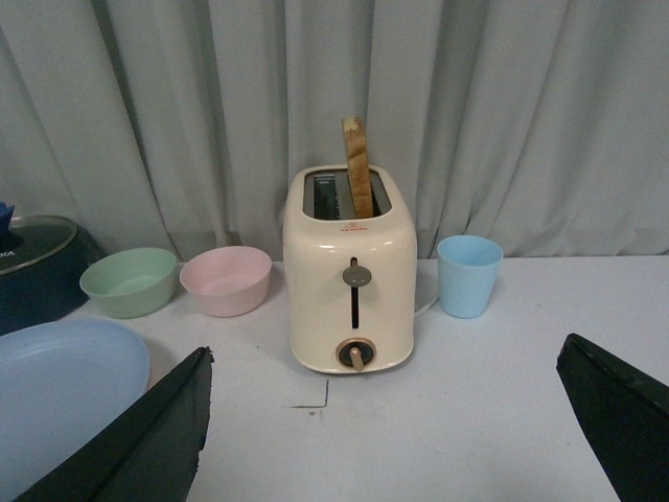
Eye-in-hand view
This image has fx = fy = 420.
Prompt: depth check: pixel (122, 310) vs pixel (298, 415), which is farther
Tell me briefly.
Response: That would be pixel (122, 310).

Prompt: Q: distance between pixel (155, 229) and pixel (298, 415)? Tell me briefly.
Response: It's about 35.7 cm.

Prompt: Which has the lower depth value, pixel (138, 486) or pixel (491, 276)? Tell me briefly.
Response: The nearer one is pixel (138, 486).

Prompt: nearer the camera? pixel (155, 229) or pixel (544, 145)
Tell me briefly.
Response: pixel (544, 145)

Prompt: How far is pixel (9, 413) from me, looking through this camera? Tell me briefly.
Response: 40.1 cm, roughly.

